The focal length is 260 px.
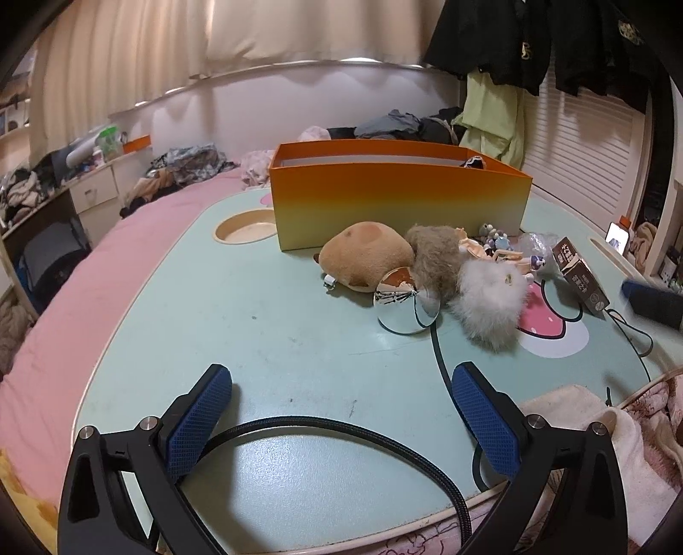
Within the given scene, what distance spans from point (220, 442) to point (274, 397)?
0.108 ft

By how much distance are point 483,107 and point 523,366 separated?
1.16 m

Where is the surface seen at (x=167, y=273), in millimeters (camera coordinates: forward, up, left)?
(187, 14, 146)

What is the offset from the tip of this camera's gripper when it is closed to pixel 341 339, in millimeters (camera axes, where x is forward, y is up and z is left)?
(5, 9, 0)

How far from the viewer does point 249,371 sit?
120mm

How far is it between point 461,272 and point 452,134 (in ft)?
4.15

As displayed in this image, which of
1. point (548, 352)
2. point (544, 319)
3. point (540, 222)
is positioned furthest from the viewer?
point (540, 222)

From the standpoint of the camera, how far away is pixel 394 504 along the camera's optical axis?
71 mm

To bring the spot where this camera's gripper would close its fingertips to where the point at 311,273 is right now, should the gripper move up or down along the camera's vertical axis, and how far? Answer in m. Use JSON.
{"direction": "up", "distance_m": 0.047}

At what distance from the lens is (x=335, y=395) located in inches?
4.33

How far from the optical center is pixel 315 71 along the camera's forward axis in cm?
101.5

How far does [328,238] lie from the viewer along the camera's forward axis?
0.20m

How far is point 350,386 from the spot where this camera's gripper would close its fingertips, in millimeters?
19

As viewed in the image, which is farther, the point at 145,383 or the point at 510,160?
the point at 510,160

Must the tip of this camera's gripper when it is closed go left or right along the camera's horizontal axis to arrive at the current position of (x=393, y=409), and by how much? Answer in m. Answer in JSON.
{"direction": "right", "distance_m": 0.023}

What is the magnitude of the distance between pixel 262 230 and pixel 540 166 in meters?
1.11

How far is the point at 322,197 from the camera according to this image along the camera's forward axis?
17.8cm

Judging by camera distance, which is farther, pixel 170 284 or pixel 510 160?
pixel 510 160

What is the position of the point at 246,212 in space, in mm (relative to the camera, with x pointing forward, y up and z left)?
(273, 87, 106)

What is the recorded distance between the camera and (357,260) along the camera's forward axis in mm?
148

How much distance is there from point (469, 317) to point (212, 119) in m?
1.55

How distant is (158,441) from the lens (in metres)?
0.06

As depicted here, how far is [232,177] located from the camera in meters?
1.13

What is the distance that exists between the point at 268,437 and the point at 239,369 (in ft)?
0.13

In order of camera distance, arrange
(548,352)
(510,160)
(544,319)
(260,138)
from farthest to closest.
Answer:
(260,138)
(510,160)
(544,319)
(548,352)

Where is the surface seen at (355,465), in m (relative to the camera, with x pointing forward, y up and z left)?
(0.085, -0.067, -0.006)
